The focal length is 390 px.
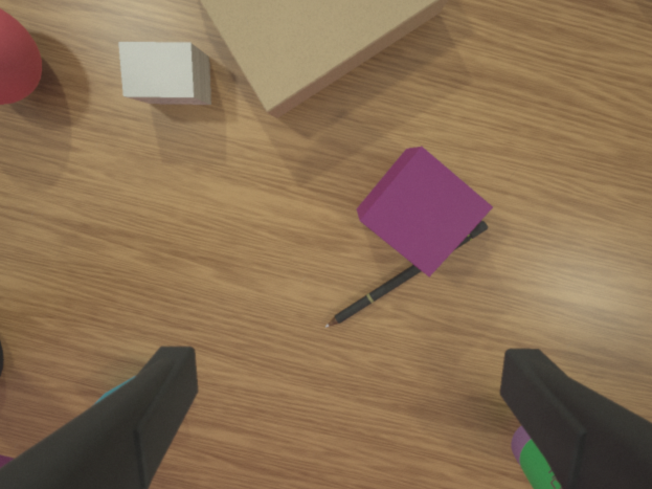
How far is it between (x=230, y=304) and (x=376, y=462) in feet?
0.566

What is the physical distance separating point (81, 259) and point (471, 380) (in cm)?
30.3

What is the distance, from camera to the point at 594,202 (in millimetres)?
260

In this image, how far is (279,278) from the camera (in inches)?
11.03

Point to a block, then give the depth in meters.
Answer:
(422, 209), 0.214 meters

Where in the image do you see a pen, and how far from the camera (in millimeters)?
[394,283], 270 millimeters

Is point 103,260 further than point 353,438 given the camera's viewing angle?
No

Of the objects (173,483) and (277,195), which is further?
(173,483)

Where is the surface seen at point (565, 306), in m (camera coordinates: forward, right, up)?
(0.276, 0.170, -0.044)

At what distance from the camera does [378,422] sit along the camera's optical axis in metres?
0.303

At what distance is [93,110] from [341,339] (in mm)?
234

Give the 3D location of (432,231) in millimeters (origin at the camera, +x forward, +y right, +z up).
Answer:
(216, 59, 7)

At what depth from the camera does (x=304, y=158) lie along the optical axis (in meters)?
0.261

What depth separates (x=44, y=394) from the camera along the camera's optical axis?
1.015 feet

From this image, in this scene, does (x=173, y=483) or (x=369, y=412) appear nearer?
(x=369, y=412)

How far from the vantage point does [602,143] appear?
25.1 centimetres

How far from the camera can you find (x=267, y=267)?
27.9 centimetres

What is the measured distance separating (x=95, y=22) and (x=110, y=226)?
133mm

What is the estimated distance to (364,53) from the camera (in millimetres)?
224
